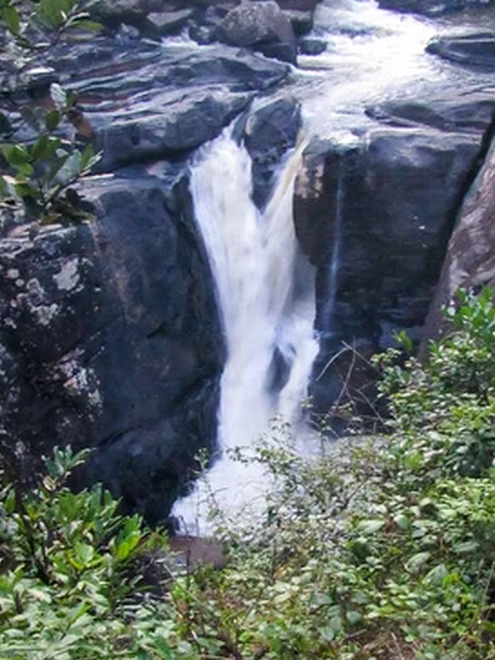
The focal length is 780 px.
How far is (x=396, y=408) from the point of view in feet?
13.1

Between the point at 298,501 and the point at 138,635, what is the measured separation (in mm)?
1821

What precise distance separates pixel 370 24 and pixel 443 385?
1256 centimetres

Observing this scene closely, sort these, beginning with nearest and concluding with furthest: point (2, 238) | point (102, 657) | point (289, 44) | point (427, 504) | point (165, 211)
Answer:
point (102, 657) < point (427, 504) < point (2, 238) < point (165, 211) < point (289, 44)

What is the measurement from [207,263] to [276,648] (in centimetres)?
805

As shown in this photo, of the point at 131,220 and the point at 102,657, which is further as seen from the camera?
the point at 131,220

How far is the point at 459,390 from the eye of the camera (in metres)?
3.81

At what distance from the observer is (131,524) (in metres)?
2.20

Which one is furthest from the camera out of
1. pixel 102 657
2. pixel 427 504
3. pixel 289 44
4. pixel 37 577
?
pixel 289 44

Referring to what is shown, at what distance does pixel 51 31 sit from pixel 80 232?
6.53 m

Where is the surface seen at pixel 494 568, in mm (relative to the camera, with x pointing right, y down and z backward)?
(817, 788, -2499)

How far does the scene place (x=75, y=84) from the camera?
1127 centimetres

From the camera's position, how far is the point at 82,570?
2.08m

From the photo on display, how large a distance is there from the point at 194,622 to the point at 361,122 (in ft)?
29.4

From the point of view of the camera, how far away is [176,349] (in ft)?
30.9

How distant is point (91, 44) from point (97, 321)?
586 cm

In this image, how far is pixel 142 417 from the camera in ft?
29.5

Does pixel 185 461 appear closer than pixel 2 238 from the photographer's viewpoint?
No

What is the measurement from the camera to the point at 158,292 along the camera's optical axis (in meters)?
9.12

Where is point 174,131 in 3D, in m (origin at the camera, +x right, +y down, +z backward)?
(-0.89, -2.44, -10.01)

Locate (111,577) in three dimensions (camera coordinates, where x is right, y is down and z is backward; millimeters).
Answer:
(-398, 724, -2237)

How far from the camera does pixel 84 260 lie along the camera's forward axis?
8368 mm

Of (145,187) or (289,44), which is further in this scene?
(289,44)
